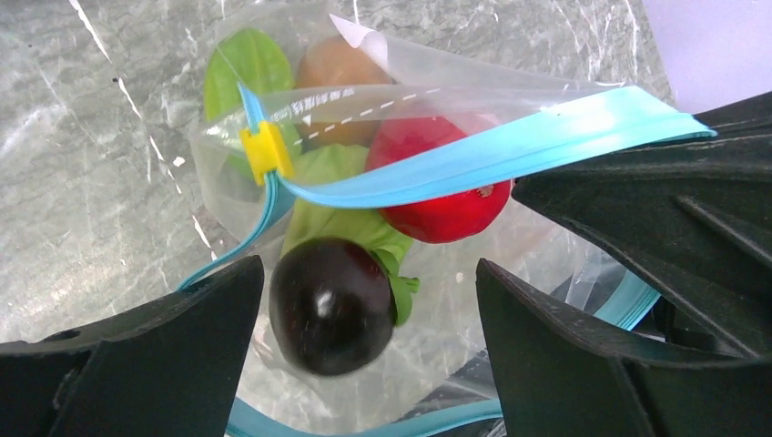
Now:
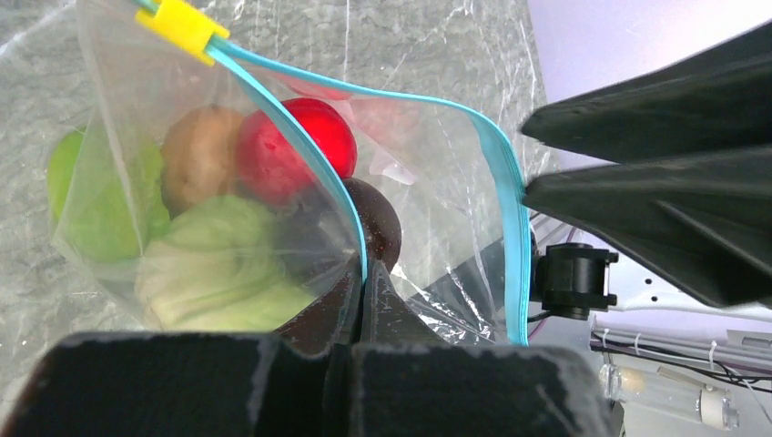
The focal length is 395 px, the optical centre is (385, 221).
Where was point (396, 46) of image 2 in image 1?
[428, 46]
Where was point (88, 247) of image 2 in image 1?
hidden
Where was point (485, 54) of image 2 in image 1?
[557, 16]
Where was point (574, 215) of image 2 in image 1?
moved
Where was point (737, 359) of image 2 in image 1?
out of view
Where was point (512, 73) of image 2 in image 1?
[601, 29]
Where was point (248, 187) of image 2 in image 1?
hidden
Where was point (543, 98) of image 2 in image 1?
[651, 51]
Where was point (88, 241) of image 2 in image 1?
hidden
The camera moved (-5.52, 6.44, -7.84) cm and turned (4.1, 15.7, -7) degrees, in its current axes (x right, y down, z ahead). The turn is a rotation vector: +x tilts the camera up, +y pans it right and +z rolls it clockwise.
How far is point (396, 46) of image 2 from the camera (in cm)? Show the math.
Same point in image 1: (428, 46)
Lens distortion: small
Without the rotation = (428, 46) rotated by (-4.1, -15.7, 7) degrees = (338, 79)
Parallax in x = 338 - 396 = -58 px
Pixels from centre = 338 - 385 = -47 px
Depth = (focal length * move right - pixels from centre * move ahead) / parallax = (395 * (-5.52) - (-47) * (-7.84)) / (-58) = (-2180.4 - 368.48) / (-58) = -2548.88 / (-58) = 43.9 cm
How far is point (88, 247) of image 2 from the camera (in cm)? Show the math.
Same point in image 1: hidden, so can't triangulate
Estimated depth ≈ 24.8 cm
